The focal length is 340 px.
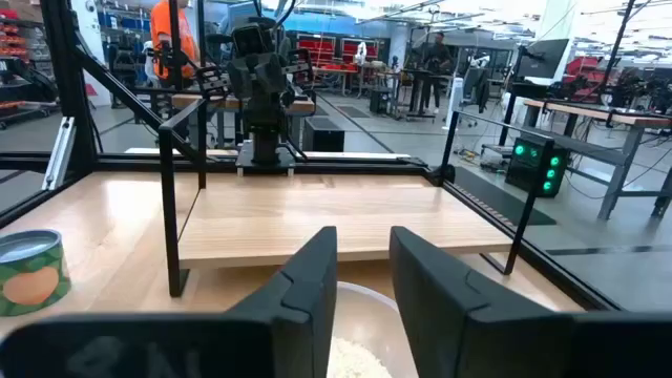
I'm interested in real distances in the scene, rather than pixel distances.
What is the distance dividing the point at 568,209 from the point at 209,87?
3.529m

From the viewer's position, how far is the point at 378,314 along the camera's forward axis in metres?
0.302

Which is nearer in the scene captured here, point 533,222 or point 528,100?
point 533,222

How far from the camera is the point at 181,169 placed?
0.725 m

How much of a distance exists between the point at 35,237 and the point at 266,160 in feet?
1.466

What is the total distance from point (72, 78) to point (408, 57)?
4448mm

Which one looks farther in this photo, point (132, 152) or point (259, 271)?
point (132, 152)

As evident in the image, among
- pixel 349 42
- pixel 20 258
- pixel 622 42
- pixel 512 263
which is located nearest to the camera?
pixel 20 258

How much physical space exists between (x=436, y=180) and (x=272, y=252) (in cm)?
48.2

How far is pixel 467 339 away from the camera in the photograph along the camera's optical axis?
6.2 centimetres

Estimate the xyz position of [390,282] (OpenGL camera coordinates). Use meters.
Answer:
(0.064, -0.114, -0.408)

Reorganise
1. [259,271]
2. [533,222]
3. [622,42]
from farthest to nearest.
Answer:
1. [622,42]
2. [533,222]
3. [259,271]

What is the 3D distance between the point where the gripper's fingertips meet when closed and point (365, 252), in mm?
285

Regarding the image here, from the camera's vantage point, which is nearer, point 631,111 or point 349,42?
point 631,111

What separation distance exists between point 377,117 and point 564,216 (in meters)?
2.778

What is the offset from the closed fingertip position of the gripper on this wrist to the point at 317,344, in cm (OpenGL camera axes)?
(-1.4, -1.2, 4.3)

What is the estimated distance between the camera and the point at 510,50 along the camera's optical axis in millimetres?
4224

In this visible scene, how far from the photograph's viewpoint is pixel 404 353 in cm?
26.7

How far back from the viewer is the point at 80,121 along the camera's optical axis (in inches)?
26.68

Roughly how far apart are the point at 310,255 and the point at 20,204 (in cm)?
64.0

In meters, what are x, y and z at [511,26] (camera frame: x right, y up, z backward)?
(2.135, 1.956, -4.130)

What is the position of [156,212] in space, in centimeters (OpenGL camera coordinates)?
(-28.4, -3.9, -53.9)

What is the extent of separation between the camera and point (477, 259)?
0.476 meters

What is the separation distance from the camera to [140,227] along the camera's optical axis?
1.614 ft

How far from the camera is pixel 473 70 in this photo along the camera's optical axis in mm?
4202

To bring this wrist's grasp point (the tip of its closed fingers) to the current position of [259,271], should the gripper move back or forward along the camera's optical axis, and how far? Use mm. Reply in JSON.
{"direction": "forward", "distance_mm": 303}

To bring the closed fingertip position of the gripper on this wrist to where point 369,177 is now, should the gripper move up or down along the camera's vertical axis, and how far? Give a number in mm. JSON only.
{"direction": "up", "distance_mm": 40}
